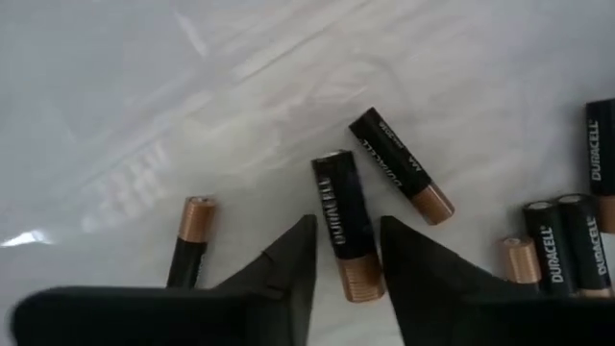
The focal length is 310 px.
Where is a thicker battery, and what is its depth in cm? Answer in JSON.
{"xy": [599, 142], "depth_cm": 9.3}
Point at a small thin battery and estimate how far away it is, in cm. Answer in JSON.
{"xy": [199, 206], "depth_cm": 9.8}
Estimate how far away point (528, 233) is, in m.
0.099
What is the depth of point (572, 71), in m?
0.095
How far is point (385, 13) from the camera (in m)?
0.095
